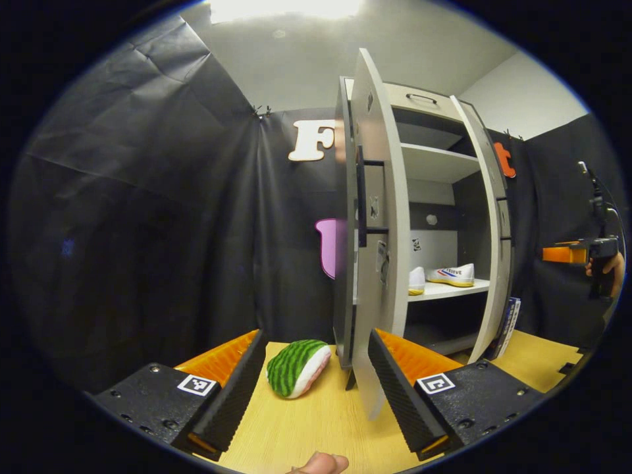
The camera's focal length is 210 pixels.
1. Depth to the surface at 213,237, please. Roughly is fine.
Somewhere near 0.66 metres.
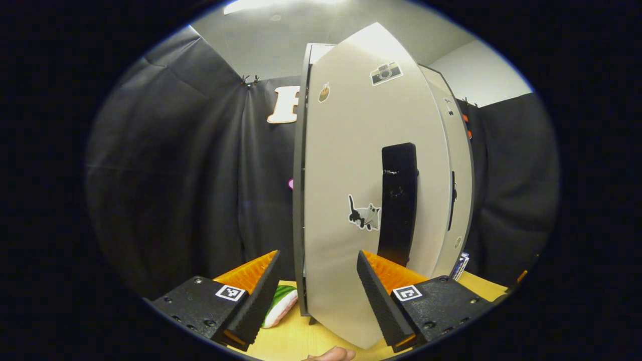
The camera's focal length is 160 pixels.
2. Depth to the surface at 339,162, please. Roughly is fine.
Somewhere near 0.26 metres.
